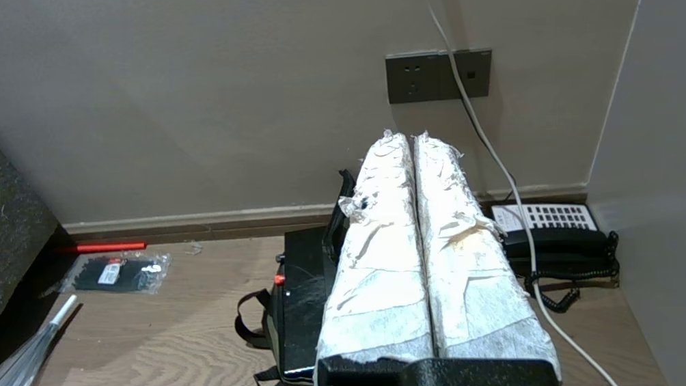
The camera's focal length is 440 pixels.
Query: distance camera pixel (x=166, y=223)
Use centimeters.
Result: 101.1 cm
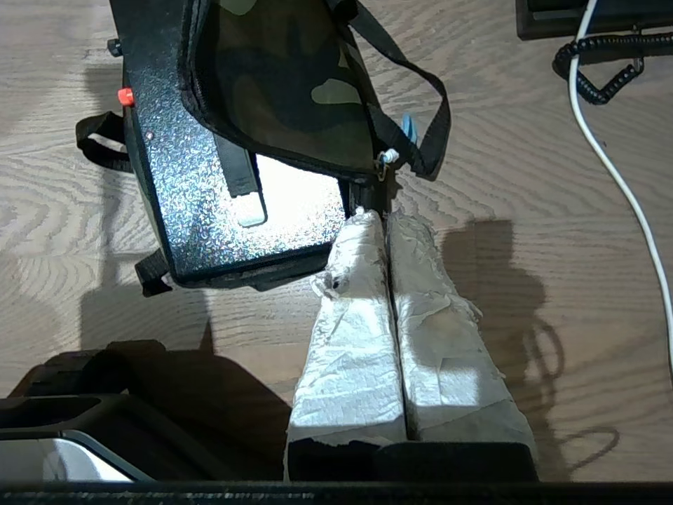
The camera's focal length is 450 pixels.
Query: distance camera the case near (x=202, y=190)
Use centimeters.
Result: 40.3 cm
